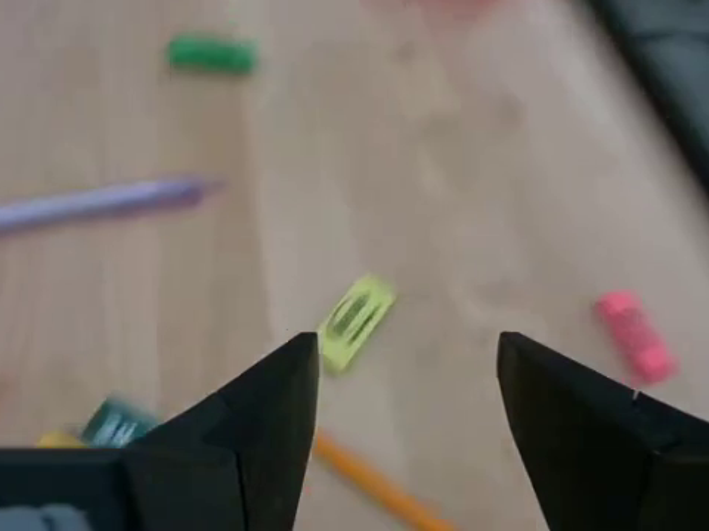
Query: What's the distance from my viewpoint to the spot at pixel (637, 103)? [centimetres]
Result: 36.3 centimetres
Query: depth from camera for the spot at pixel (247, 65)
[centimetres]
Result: 27.8 centimetres
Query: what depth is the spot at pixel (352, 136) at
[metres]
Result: 0.277 metres
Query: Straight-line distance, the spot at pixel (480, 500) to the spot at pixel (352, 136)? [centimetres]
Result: 19.8 centimetres
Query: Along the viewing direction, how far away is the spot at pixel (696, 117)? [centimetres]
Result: 33.9 centimetres
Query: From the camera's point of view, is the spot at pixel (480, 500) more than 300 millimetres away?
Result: No
